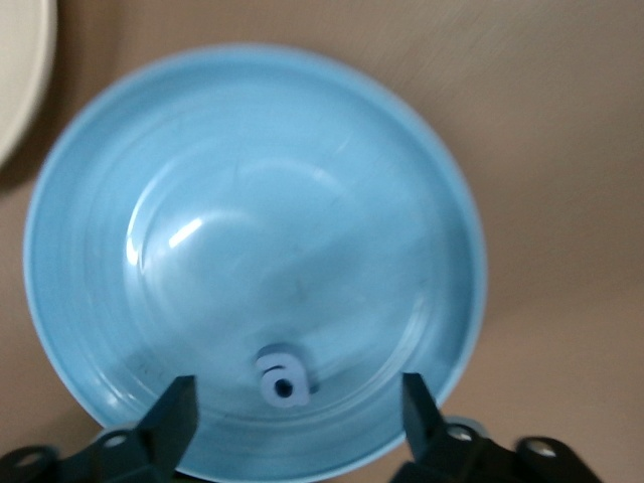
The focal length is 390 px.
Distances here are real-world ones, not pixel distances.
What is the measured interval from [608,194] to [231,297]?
0.609 ft

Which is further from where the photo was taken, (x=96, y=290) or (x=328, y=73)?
(x=96, y=290)

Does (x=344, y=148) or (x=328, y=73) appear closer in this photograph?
(x=328, y=73)

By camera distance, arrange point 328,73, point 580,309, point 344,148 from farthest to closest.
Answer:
point 580,309
point 344,148
point 328,73

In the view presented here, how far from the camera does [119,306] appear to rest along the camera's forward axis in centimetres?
19.4

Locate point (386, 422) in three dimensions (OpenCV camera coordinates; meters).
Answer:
(0.031, 0.089, 0.193)

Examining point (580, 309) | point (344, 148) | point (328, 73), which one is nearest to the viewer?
point (328, 73)

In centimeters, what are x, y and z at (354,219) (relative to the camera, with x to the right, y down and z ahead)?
(1.4, -1.1, 18.2)

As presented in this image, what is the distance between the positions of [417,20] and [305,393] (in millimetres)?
182

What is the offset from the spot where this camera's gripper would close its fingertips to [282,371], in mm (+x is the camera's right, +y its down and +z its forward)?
(-10, 5, 32)

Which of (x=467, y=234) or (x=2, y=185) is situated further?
(x=2, y=185)

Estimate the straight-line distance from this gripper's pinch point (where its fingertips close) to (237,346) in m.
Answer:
0.049

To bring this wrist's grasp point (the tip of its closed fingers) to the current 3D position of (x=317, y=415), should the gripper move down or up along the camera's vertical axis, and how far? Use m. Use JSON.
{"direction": "down", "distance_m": 0.031}

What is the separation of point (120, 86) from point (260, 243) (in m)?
0.086

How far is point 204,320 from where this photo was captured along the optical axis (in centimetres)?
19.7

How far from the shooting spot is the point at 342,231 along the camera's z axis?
18.3cm

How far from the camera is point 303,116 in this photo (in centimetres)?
16.8

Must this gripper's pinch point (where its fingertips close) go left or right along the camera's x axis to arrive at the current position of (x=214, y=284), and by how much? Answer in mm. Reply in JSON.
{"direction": "left", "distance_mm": 43}

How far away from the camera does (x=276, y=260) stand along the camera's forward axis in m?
0.188

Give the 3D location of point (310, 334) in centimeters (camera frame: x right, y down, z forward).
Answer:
(-0.7, 4.6, 19.6)

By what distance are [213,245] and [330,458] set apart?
4.87 inches

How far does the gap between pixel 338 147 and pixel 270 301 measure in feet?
0.266

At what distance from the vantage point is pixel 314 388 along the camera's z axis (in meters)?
0.203

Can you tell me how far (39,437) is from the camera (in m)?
0.220

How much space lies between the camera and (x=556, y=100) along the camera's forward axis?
171 millimetres

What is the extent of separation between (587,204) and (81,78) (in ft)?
0.786

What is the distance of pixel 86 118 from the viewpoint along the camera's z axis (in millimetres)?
152
